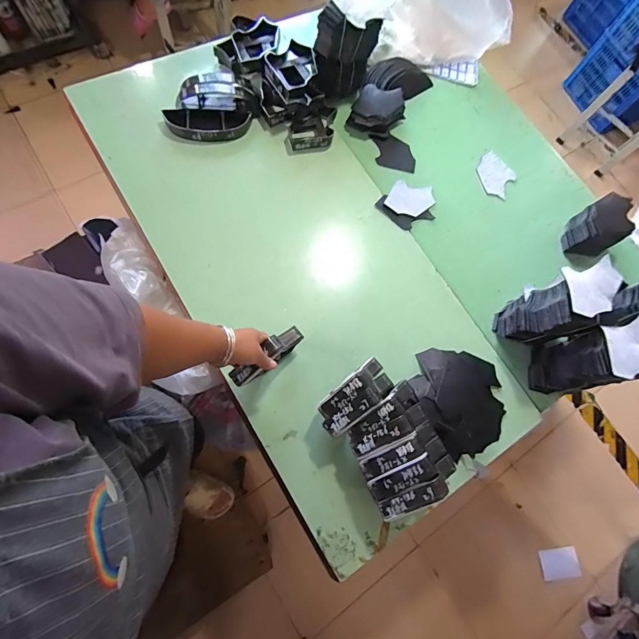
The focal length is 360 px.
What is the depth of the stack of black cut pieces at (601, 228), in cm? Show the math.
Edge pixels: (562, 251), (632, 204)
True span ≈ 20.4 cm
Apparent span = √((632 − 562)² + (251 − 204)²) = 84 px
Distance = focal length × true span / apparent span = 360 × 20.4 / 84 = 87.4 cm
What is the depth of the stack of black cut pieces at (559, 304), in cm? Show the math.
Edge pixels: (492, 328), (624, 280)
True span ≈ 28.9 cm
Apparent span = √((624 − 492)² + (328 − 280)²) = 140 px
Distance = focal length × true span / apparent span = 360 × 28.9 / 140 = 74.3 cm
